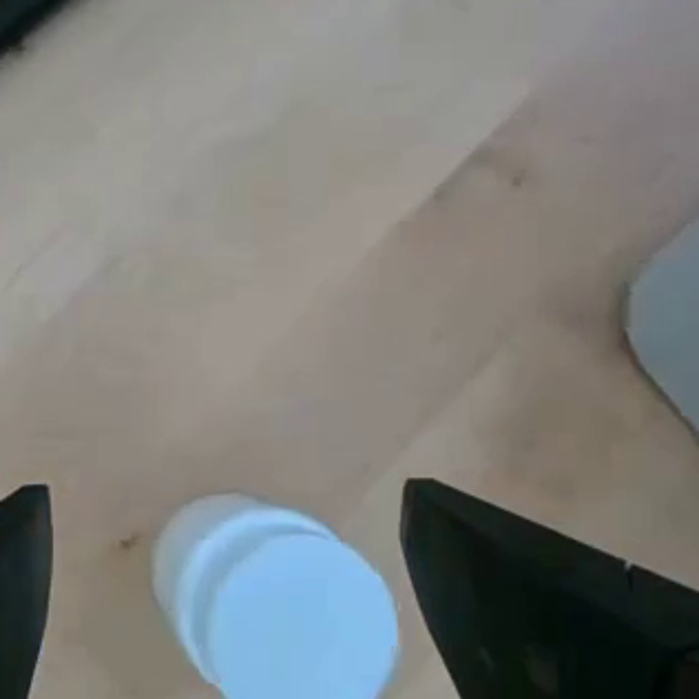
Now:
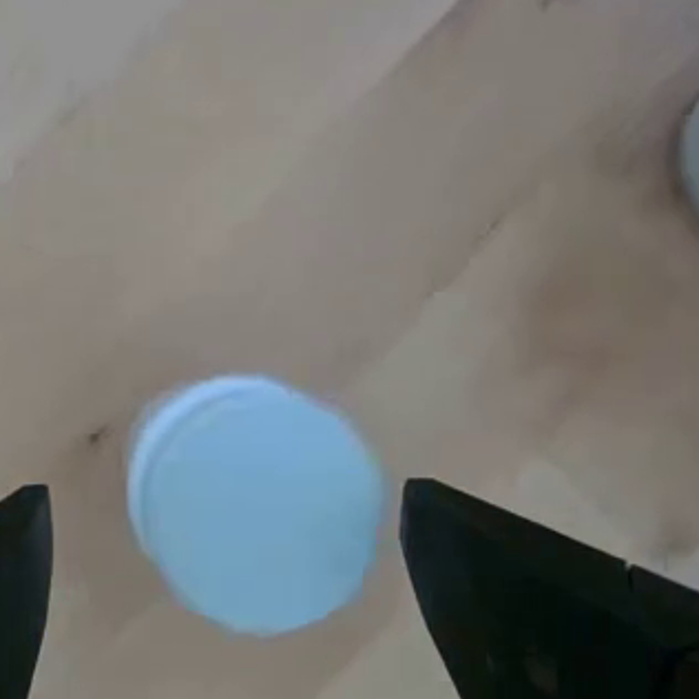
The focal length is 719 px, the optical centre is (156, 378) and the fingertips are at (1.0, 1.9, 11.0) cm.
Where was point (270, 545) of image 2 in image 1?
[307, 658]
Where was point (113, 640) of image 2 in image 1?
out of view
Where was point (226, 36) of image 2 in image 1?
[250, 200]
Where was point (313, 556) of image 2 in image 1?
[340, 668]
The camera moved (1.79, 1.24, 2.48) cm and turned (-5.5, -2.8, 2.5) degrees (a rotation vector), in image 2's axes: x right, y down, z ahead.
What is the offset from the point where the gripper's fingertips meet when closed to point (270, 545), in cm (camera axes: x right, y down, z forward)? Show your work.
In image 1: (307, 658)
Lens distortion: small
Corrected for the turn = (307, 658) rotated by (5.5, 2.8, -2.5) degrees = (349, 577)
Disparity in x = 349 - 270 = 79 px
Pixels from centre = 349 - 156 = 193 px
Depth = (focal length * move right - pixels from centre * move ahead) / disparity = (719 * 1.79 - 193 * 2.48) / 79 = (1287.01 - 478.64) / 79 = 808.37 / 79 = 10.2 cm
Right of the camera = (x - centre x) * depth / focal length = (270 - 156) * 10.2 / 719 = 1.6 cm
Down from the camera = (y - centre y) * depth / focal length = (545 - 378) * 10.2 / 719 = 2.4 cm
Offset = (right, down, depth) - fingertips = (1.6, 2.4, 10.2) - (1.0, 1.9, 11.0) = (0.6, 0.5, -0.8) cm
If I closed now, would that point be between the fingertips? yes
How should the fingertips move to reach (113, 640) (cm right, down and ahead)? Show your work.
In image 1: out of view, so can't triangulate
Depth ≈ 17.5 cm
Right of the camera = (x - centre x) * depth / focal length = (113 - 156) * 17.5 / 719 = -1.0 cm
Down from the camera = (y - centre y) * depth / focal length = (640 - 378) * 17.5 / 719 = 6.4 cm
Offset = (right, down, depth) - fingertips = (-1.0, 6.4, 17.5) - (1.0, 1.9, 11.0) = (-2.0, 4.5, 6.5) cm
If I closed now, would that point be between the fingertips? no
